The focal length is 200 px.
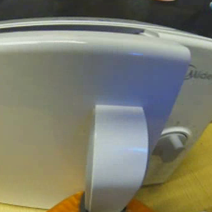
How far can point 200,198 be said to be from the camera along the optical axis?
24.0 cm

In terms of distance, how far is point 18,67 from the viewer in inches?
3.42

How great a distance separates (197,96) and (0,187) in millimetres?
206

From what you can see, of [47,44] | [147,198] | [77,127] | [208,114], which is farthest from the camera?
[147,198]

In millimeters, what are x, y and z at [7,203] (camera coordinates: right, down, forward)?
(-121, 133, 195)

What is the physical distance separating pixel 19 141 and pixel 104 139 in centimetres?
6.7

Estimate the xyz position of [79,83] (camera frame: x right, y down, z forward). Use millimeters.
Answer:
(-13, -12, 95)

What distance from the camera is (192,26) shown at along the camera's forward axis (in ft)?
1.615

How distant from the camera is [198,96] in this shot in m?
0.152

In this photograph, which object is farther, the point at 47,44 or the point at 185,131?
the point at 185,131

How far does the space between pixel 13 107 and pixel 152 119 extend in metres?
0.077

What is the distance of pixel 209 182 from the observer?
0.864 feet

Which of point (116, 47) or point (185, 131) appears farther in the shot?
point (185, 131)

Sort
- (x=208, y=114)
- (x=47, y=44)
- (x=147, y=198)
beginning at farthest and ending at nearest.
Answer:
(x=147, y=198) > (x=208, y=114) > (x=47, y=44)

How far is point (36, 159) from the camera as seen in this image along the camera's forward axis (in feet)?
0.429

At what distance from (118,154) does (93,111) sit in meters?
0.032

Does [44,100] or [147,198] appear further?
[147,198]

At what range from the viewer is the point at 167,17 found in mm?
477

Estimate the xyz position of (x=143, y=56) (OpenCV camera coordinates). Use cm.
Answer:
(1.7, -2.6, 8.6)

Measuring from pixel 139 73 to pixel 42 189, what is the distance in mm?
145

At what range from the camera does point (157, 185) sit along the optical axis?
262mm

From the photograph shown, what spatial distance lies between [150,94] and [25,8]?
1.674ft

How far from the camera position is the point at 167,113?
106mm
